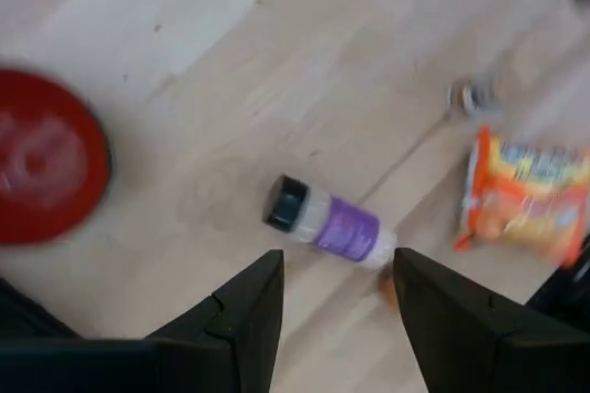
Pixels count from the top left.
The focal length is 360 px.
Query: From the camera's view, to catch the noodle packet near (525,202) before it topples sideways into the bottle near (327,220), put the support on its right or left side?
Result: left
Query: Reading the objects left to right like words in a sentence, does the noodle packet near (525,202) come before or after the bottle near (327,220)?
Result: after
